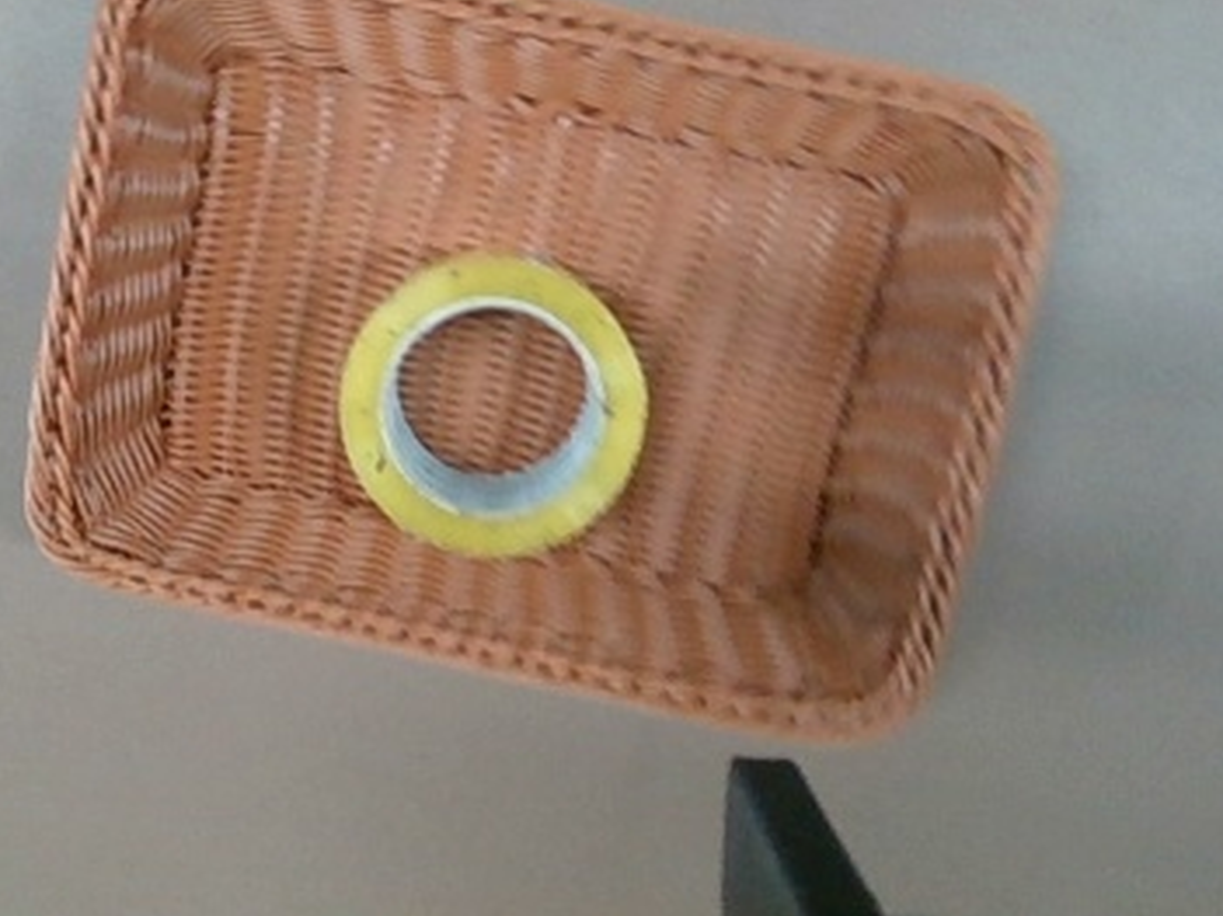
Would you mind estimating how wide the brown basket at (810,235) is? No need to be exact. That'd be about 24 centimetres.
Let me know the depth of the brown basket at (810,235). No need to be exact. Maybe 53 centimetres.
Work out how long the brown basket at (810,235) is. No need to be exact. around 34 centimetres
